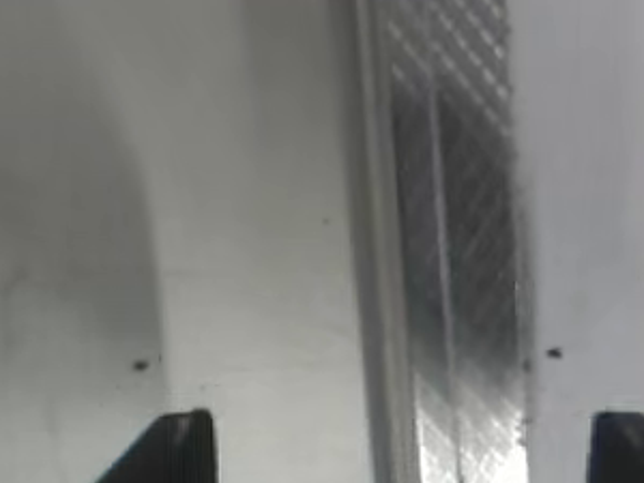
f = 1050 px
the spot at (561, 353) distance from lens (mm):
141
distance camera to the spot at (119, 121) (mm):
128
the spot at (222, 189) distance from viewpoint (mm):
133
